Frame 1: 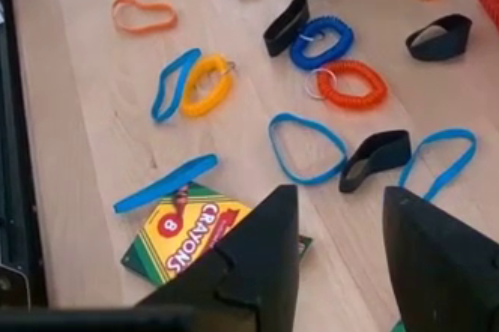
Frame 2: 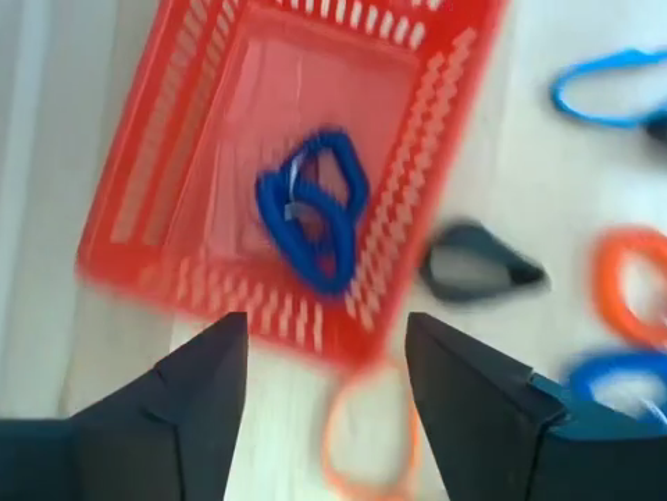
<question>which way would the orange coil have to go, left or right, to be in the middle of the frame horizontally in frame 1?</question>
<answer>Left</answer>
